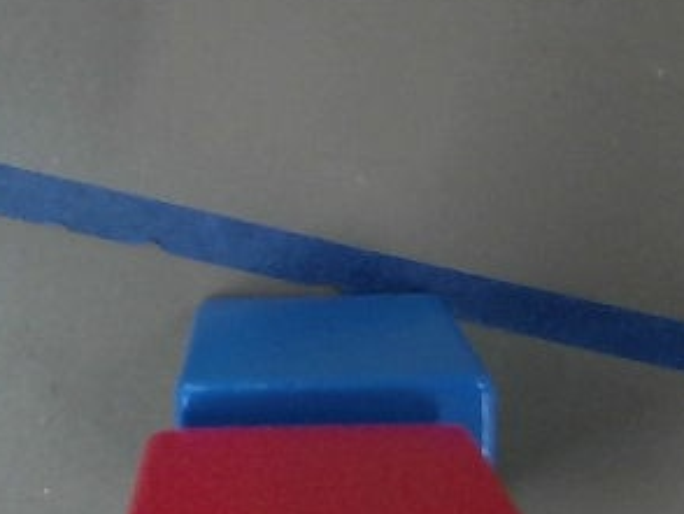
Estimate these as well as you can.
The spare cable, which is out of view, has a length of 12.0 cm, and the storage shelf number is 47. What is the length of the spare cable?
The spare cable is 12.0 cm long.
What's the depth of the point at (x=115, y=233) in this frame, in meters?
approx. 0.21 metres
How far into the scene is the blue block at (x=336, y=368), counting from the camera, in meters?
approx. 0.17 metres
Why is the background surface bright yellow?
It is grey, not yellow.
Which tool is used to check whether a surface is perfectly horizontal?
A spirit level.
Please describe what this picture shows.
The picture shows a blue object and a red object at the lower edge, with a dark blue strip running diagonally across a plain grey surface.
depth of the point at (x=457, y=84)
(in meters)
approx. 0.21 metres
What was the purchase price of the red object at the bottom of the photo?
The photo cannot show its price.
